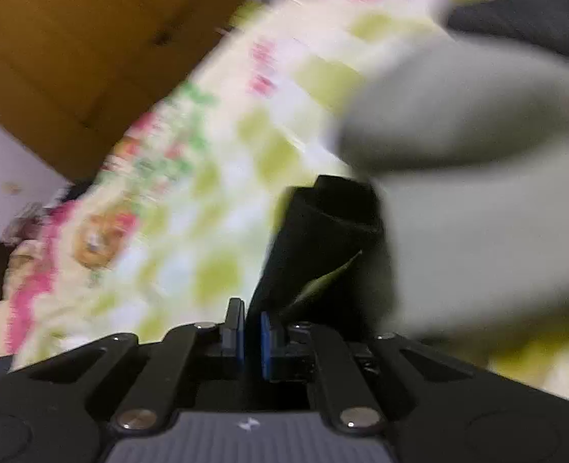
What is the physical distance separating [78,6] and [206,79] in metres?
1.504

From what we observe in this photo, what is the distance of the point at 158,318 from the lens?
0.398m

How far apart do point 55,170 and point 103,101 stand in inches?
23.96

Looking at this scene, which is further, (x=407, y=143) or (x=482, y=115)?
(x=407, y=143)

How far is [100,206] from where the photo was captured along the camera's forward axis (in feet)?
3.174

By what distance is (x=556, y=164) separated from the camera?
14.8 cm

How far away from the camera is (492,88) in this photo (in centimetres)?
15.7

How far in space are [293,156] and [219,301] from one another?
172 mm

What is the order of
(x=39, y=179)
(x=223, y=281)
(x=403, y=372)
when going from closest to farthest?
(x=403, y=372) < (x=223, y=281) < (x=39, y=179)

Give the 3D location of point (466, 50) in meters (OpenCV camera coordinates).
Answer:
(0.105, -0.099, 0.177)

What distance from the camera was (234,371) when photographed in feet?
0.309

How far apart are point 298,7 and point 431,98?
2.247 ft

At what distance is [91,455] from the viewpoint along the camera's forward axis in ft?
0.141

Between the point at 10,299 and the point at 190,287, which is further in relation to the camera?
the point at 10,299

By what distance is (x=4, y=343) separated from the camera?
0.843 meters

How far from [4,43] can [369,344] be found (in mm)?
2569

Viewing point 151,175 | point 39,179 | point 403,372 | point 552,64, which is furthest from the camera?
point 39,179

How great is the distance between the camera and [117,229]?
71.1 cm

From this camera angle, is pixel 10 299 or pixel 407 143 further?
pixel 10 299

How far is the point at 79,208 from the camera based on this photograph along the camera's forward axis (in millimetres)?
1093

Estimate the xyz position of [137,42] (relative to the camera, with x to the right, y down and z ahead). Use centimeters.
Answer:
(-83.0, -109.5, 187.1)

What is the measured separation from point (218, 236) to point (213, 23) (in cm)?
195.2

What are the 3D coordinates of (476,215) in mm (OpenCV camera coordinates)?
(91, -7, 162)
